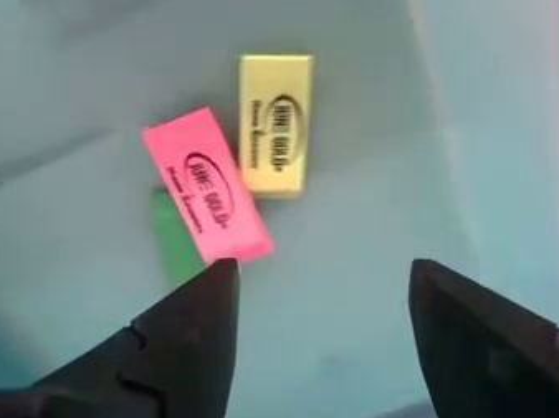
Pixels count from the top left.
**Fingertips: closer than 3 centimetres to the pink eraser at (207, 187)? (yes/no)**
No

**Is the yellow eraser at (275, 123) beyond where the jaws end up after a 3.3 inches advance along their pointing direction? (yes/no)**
No

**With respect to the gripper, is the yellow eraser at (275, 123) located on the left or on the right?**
Left

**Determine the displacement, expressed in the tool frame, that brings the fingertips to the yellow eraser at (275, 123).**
Left by 1.3 centimetres, then up by 2.0 centimetres, then forward by 6.2 centimetres

